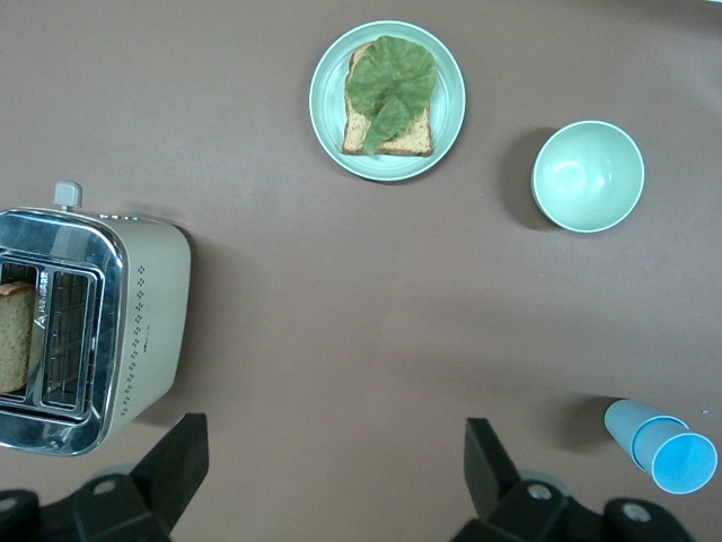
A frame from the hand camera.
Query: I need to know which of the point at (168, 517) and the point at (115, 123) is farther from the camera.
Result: the point at (115, 123)
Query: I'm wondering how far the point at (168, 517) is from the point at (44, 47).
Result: 699 millimeters
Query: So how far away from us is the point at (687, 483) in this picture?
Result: 498 millimeters
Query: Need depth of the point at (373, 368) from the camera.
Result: 613 millimeters
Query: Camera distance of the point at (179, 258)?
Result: 556 millimeters
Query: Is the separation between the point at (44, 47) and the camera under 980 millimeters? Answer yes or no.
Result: yes
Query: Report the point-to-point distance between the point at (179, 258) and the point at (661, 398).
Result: 684 millimeters
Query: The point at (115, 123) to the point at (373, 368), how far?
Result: 487 millimeters
